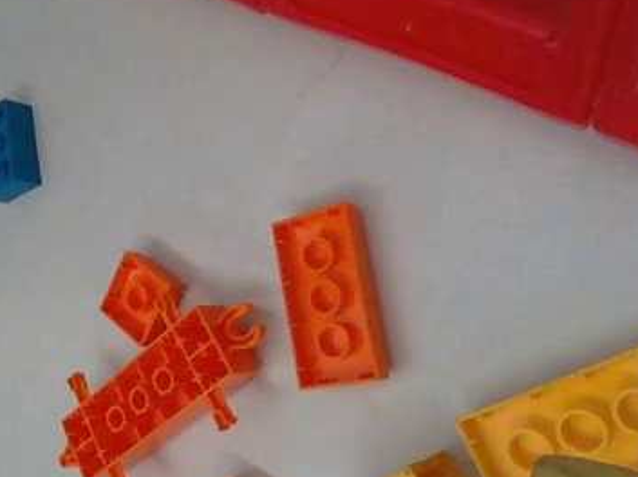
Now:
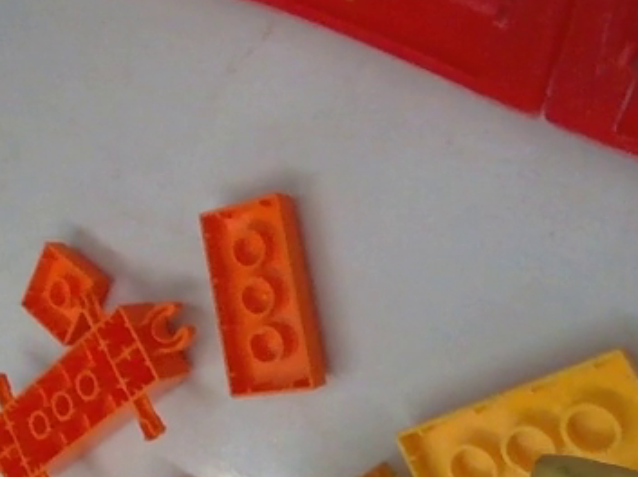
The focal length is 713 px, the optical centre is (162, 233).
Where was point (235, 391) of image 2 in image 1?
[304, 384]
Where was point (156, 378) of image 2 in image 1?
[230, 372]
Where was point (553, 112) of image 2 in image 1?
[600, 123]
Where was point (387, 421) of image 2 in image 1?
[447, 409]
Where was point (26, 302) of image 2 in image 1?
[104, 307]
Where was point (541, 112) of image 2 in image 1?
[589, 123]
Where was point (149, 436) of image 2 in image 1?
[222, 426]
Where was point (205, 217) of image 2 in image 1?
[276, 226]
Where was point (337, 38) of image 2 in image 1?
[399, 66]
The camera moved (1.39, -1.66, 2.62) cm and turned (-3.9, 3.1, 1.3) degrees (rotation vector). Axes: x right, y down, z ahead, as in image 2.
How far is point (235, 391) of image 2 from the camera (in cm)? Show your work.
In image 1: (304, 384)
Lens distortion: small
Corrected for the turn = (304, 384) rotated by (3.9, -3.1, -1.3) degrees = (266, 330)
Disparity in y = 330 - 391 = -61 px
Pixels from centre = 330 - 233 = 97 px
Depth = (focal length × move down - pixels from centre × move ahead) / disparity = (713 × (-1.66) - 97 × 2.62) / (-61) = (-1183.58 - 254.14) / (-61) = -1437.72 / (-61) = 23.6 cm
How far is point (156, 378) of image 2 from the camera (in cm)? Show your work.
In image 1: (230, 372)
Lens distortion: small
Corrected for the turn = (230, 372) rotated by (3.9, -3.1, -1.3) degrees = (193, 321)
Disparity in y = 321 - 378 = -57 px
Pixels from centre = 321 - 233 = 88 px
Depth = (focal length × move down - pixels from centre × move ahead) / disparity = (713 × (-1.66) - 88 × 2.62) / (-57) = (-1183.58 - 230.56) / (-57) = -1414.14 / (-57) = 24.8 cm
